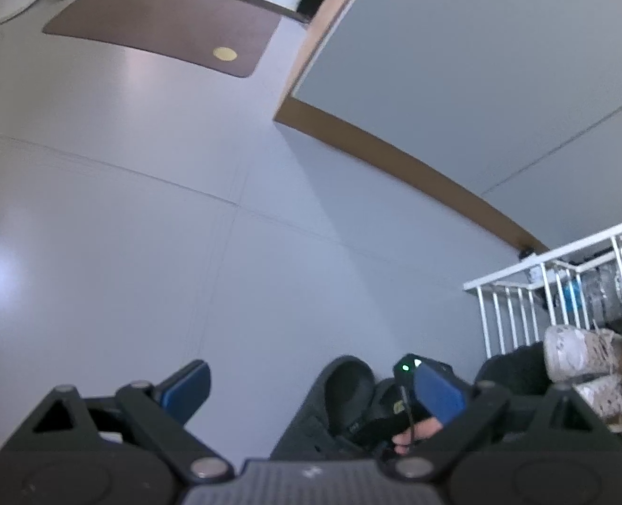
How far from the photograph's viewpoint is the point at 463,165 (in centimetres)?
67.2

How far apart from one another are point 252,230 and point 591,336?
0.641 meters

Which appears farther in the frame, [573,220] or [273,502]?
[573,220]

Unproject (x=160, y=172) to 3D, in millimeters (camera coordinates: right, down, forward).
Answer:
(-253, -139, 537)

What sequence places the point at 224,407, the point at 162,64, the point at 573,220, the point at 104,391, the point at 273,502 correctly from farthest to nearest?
the point at 573,220 > the point at 162,64 > the point at 224,407 > the point at 104,391 > the point at 273,502

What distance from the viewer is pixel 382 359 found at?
0.589 meters

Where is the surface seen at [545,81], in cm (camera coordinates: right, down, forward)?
(38.8, -29.6, 43.2)

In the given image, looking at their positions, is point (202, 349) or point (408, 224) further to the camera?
point (408, 224)

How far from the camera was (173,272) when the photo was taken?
0.489 m

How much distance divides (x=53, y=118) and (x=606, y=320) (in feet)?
4.956

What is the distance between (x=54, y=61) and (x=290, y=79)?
533 mm

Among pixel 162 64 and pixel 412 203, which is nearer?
pixel 162 64

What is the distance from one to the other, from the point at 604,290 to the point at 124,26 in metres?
1.537

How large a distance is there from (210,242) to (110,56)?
0.501m

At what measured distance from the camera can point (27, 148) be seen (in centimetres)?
43.9

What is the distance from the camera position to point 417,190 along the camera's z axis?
794 millimetres

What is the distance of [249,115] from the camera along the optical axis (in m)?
0.662

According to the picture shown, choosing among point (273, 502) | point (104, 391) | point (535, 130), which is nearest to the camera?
point (273, 502)

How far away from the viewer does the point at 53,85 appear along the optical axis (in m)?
0.496

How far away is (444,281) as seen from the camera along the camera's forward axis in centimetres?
72.7

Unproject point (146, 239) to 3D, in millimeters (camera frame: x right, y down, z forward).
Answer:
(-251, -24, 489)

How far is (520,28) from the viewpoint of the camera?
0.366m

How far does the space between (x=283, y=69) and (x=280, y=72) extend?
0.016 metres
